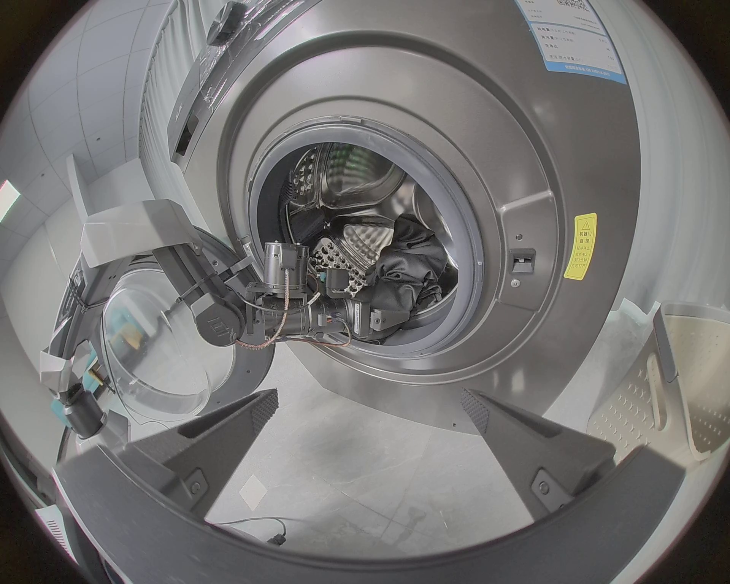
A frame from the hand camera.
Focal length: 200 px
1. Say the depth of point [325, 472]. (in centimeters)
40.9
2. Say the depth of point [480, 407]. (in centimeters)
7.6
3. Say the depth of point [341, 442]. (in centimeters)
47.4
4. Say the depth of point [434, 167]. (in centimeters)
12.5
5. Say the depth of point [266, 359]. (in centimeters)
38.6
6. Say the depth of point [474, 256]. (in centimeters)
15.3
